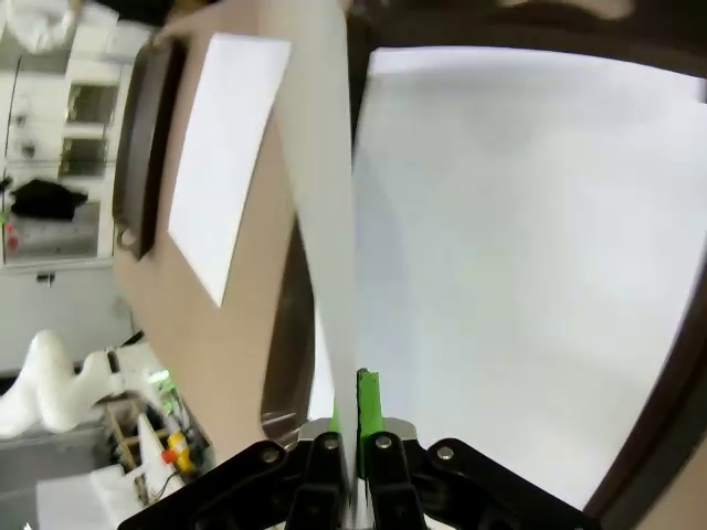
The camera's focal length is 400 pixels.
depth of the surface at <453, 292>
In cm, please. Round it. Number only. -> 23
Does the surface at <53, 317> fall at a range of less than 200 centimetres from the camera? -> no
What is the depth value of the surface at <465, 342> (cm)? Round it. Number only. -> 22
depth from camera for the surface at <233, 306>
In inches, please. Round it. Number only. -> 17
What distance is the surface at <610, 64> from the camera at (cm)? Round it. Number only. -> 15
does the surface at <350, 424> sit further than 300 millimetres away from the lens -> no
